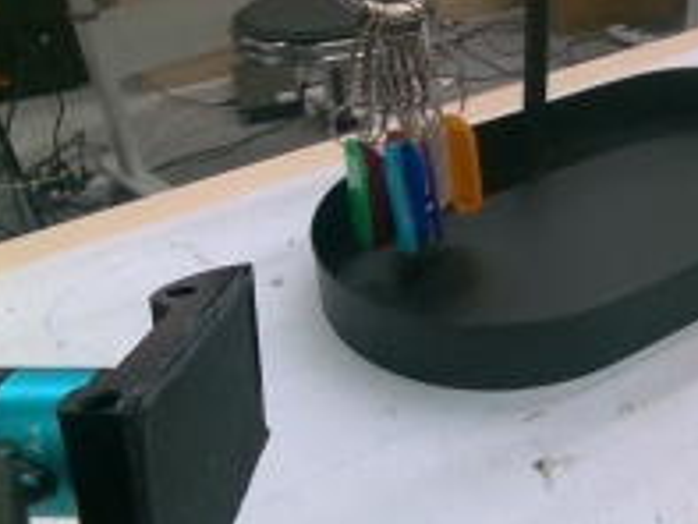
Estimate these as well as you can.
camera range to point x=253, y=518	0.235 meters
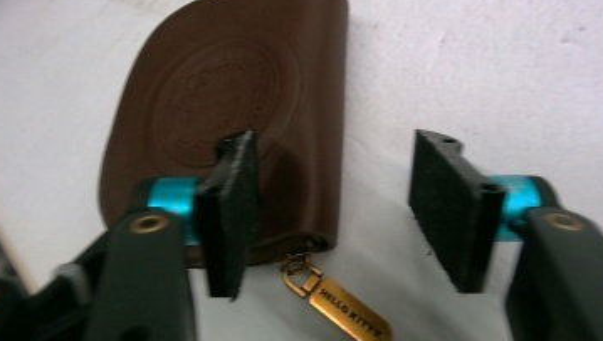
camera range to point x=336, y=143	0.117 meters
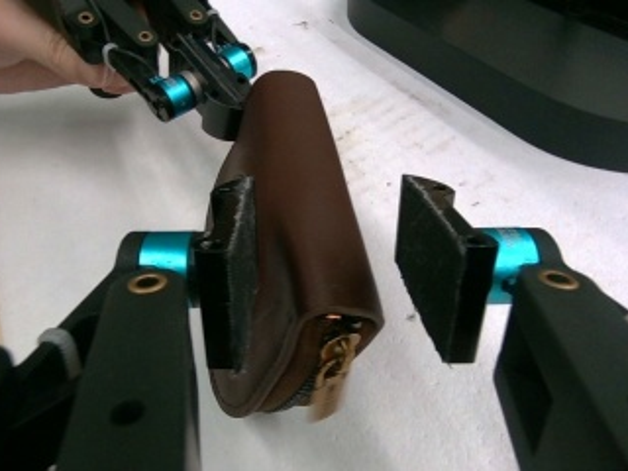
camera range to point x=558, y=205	0.214 meters
